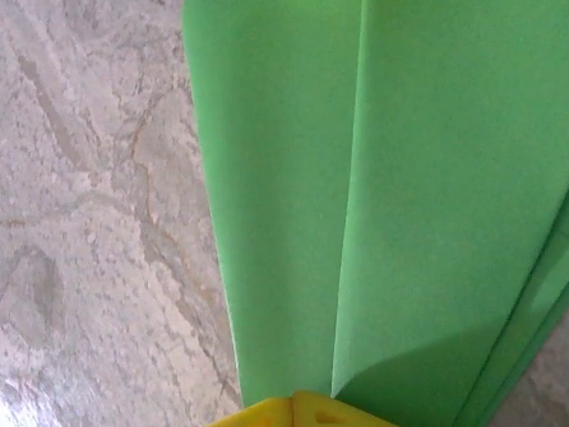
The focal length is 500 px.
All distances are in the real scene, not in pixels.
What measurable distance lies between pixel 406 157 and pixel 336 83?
20mm

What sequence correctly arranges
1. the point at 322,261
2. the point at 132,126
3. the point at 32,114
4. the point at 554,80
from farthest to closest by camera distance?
the point at 32,114
the point at 132,126
the point at 322,261
the point at 554,80

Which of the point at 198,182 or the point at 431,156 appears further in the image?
the point at 198,182

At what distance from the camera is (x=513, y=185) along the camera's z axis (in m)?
0.074

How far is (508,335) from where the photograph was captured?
7.5 centimetres

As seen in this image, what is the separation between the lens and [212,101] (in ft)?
0.353

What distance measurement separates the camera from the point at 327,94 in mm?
93

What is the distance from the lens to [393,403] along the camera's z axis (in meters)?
0.084

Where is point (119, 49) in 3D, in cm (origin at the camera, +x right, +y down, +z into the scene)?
(-4.1, -4.1, 12.6)

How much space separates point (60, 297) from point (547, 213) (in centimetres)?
12.1

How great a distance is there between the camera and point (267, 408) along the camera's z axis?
8.4cm

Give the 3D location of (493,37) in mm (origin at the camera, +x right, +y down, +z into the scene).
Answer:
(32, -27, 76)

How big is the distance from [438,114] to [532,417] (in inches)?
1.94

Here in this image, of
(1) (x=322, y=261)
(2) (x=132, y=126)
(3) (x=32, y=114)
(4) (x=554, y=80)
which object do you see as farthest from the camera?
(3) (x=32, y=114)

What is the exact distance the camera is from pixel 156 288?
4.60 inches

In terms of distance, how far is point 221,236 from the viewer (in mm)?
106

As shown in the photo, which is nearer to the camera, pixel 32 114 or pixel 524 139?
pixel 524 139

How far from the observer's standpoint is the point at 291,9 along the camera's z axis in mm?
98

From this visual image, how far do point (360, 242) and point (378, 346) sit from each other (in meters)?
0.018

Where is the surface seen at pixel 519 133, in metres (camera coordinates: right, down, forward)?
(0.035, -0.012, 0.074)

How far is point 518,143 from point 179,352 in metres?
0.082

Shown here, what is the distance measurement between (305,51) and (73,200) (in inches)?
3.04

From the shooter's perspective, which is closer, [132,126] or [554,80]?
[554,80]
